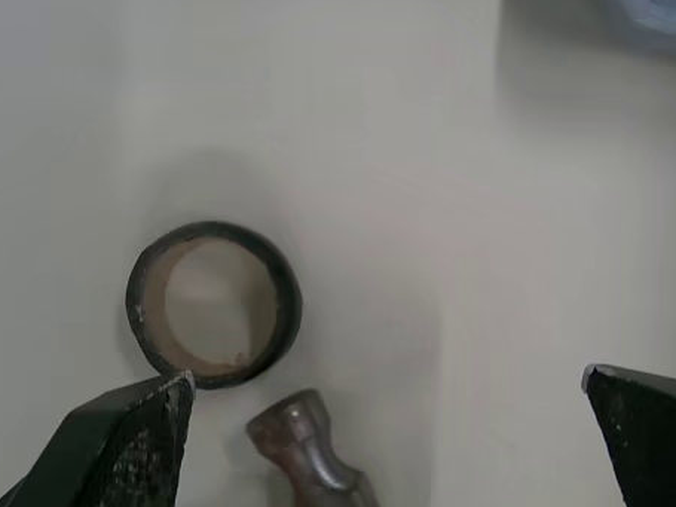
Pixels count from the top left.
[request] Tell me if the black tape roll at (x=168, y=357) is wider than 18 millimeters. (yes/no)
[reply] Yes.
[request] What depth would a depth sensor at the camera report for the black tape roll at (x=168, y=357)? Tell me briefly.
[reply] From the viewpoint of this photo, the black tape roll at (x=168, y=357) is 142 millimeters away.
